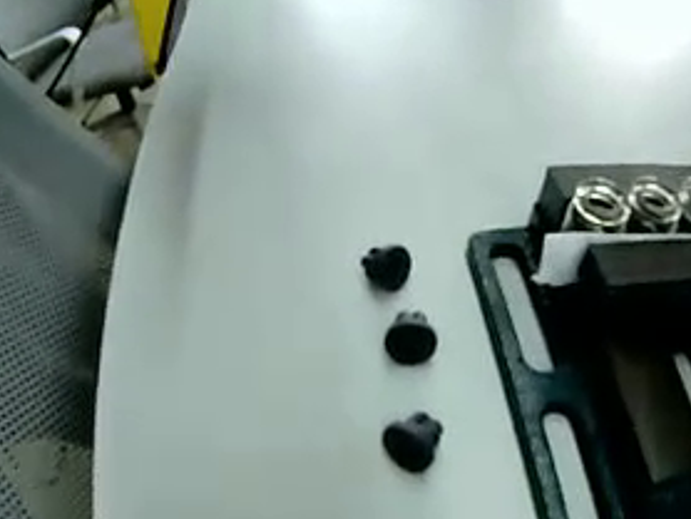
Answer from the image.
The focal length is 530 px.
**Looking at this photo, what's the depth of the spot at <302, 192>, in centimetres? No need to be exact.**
26

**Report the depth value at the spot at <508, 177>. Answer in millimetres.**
251

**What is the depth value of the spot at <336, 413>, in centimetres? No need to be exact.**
18

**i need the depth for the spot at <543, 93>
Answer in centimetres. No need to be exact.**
30

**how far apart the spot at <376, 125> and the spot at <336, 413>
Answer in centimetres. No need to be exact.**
17

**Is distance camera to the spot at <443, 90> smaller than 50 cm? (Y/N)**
Y

